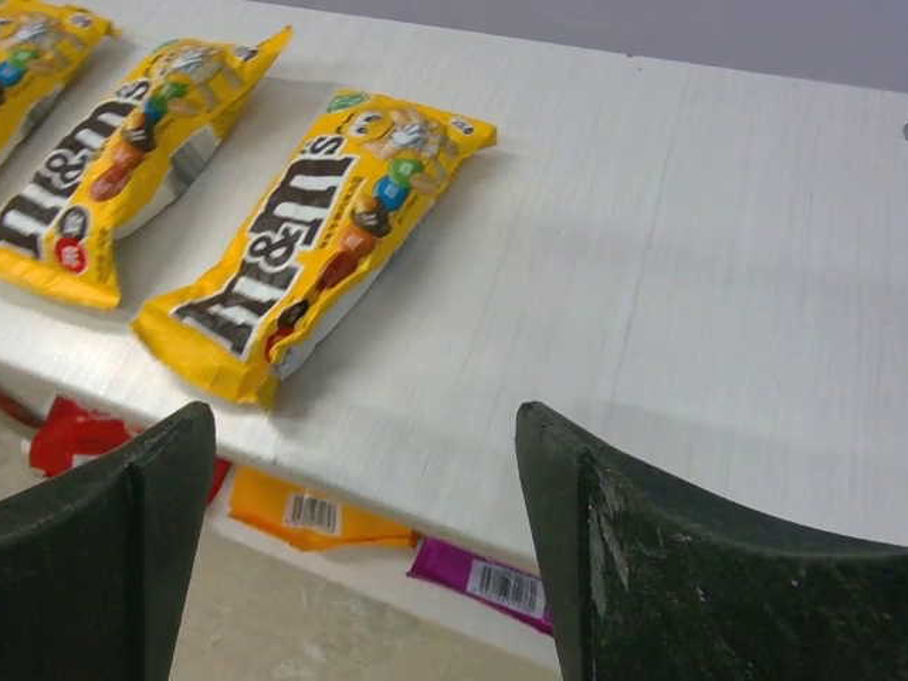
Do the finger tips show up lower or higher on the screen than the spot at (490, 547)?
higher
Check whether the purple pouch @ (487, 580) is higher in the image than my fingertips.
no
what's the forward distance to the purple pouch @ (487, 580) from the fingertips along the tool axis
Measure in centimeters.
4.3
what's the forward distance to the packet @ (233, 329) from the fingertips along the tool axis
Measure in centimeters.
3.2
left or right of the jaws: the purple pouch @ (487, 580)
right
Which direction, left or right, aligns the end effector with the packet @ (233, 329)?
left
